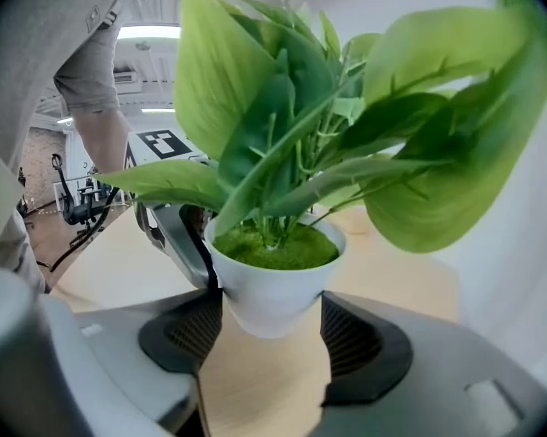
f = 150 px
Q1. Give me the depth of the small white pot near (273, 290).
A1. Somewhere near 7 cm.

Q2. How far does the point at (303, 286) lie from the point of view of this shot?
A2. 7 cm from the camera.

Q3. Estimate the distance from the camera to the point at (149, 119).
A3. It's roughly 299 cm from the lens.

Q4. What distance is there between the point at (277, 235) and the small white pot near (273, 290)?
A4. It's about 3 cm.

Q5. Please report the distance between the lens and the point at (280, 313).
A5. Maybe 8 cm.

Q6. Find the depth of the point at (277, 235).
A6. It's roughly 9 cm from the lens.

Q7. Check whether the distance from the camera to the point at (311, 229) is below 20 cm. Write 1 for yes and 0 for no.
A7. 1

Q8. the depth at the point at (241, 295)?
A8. Roughly 8 cm.

